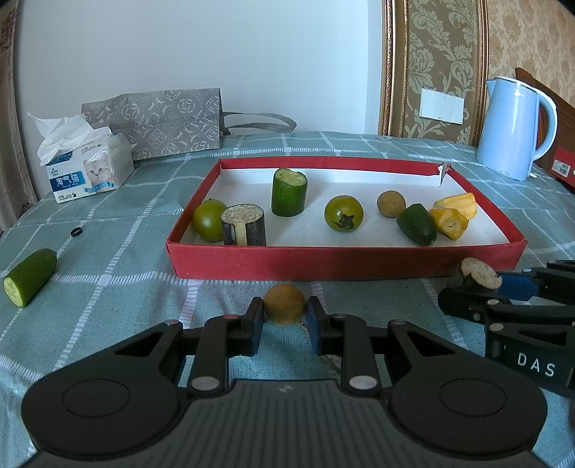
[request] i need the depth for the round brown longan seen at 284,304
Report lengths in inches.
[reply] Approx. 5.7 in
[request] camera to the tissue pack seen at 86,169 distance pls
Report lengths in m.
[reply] Approx. 0.312 m
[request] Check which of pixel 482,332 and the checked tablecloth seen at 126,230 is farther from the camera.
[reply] The checked tablecloth seen at 126,230
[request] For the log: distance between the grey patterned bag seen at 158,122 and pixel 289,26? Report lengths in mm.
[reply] Approx. 484 mm
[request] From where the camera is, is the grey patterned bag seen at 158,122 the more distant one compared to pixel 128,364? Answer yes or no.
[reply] Yes
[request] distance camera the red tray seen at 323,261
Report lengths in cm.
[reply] Approx. 18.0 cm
